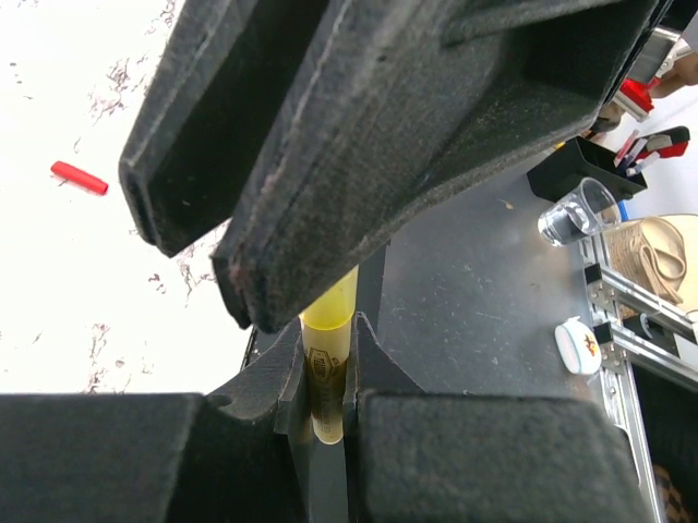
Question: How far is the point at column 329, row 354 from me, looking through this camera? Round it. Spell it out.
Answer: ten centimetres

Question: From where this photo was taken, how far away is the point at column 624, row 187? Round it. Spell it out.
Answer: seventy-two centimetres

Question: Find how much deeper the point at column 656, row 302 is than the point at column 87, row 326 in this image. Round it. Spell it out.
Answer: forty-three centimetres

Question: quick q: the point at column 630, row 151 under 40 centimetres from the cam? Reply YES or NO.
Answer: NO

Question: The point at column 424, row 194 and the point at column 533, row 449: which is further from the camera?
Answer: the point at column 424, row 194

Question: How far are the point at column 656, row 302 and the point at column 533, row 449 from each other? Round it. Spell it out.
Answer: ninety centimetres

